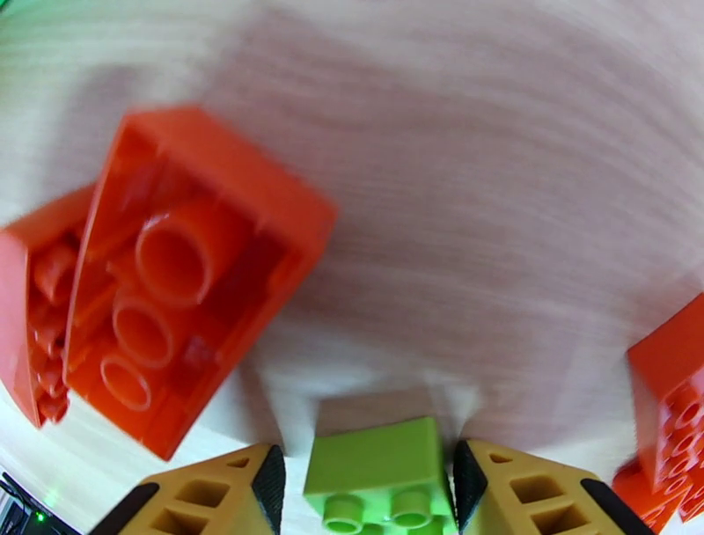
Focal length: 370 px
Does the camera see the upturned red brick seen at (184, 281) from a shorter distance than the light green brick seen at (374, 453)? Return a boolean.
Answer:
true
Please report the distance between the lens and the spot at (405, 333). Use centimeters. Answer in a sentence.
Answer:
The camera sees the spot at (405, 333) at a depth of 7.3 centimeters.
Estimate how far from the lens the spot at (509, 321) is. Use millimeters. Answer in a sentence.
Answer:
The spot at (509, 321) lies at roughly 70 millimeters from the camera.
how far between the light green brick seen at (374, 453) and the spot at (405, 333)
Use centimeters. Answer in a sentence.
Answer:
In the real scene, the light green brick seen at (374, 453) and the spot at (405, 333) are separated by 3.1 centimeters, point to point.
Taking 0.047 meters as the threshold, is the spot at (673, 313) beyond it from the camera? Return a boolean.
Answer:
true
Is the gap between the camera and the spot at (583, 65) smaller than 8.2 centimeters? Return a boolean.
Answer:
true
